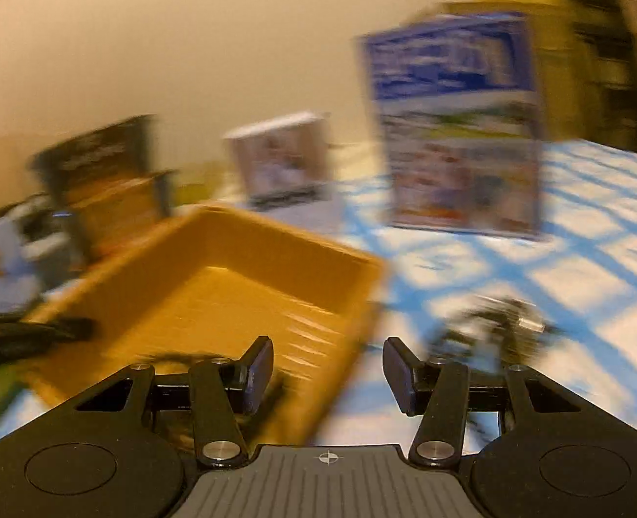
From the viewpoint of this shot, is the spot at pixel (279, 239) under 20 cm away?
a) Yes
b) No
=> b) No
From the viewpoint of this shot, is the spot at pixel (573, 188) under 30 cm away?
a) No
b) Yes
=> a) No
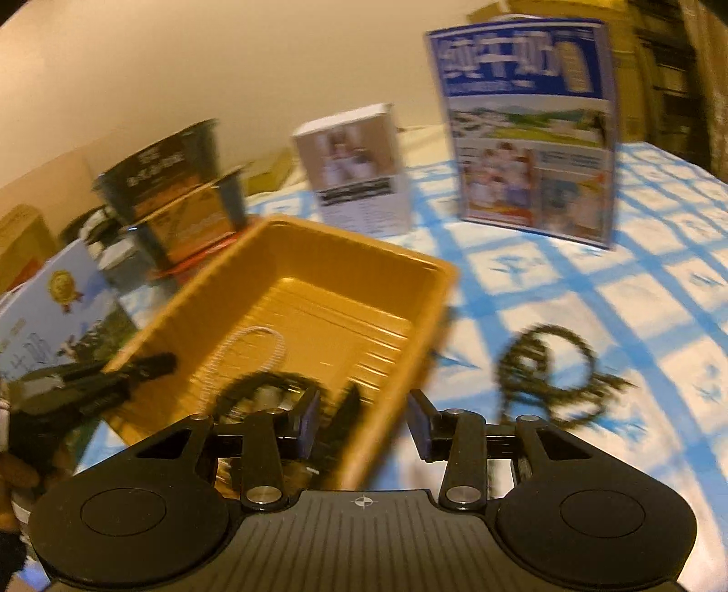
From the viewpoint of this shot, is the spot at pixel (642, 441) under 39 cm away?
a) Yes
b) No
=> a) Yes
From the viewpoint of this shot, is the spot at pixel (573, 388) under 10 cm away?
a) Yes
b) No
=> b) No
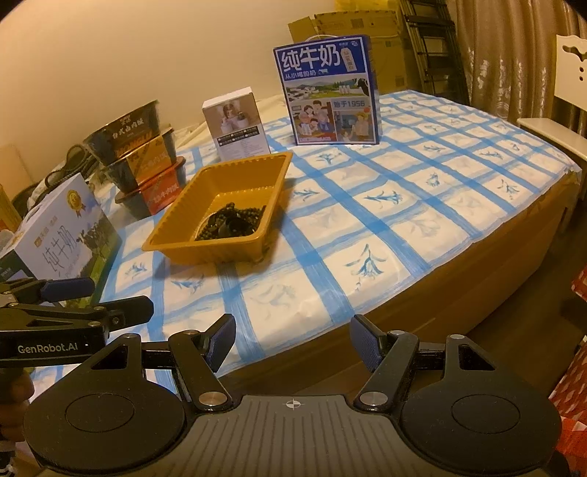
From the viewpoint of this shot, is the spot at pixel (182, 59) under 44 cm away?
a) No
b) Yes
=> a) No
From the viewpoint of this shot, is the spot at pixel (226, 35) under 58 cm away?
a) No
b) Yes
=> a) No
